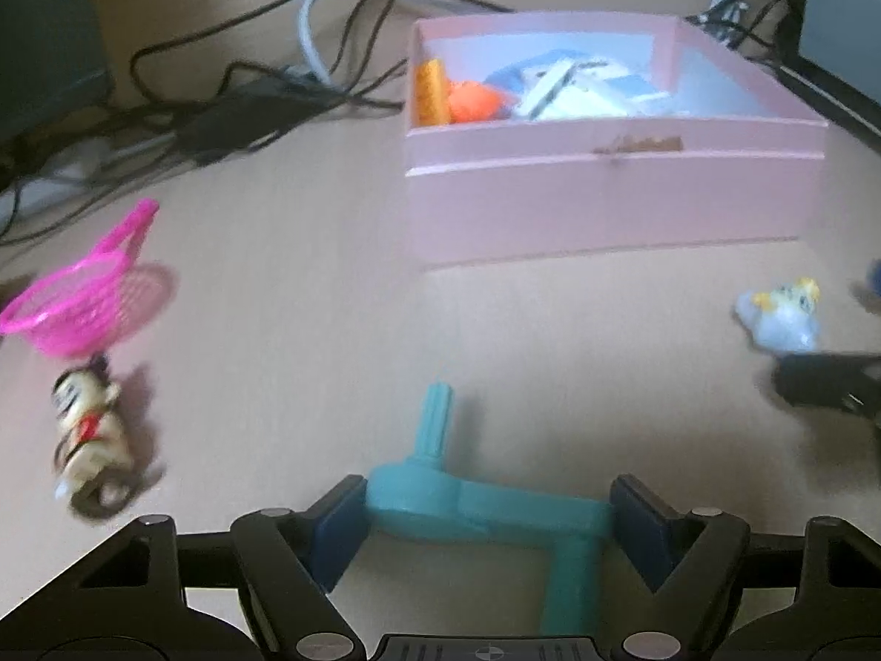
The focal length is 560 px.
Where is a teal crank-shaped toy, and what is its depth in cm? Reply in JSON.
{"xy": [486, 515], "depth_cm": 13.4}
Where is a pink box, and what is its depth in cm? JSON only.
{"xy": [605, 196], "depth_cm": 22.7}
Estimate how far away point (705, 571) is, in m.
0.078
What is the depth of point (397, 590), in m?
0.150
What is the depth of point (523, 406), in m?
0.193
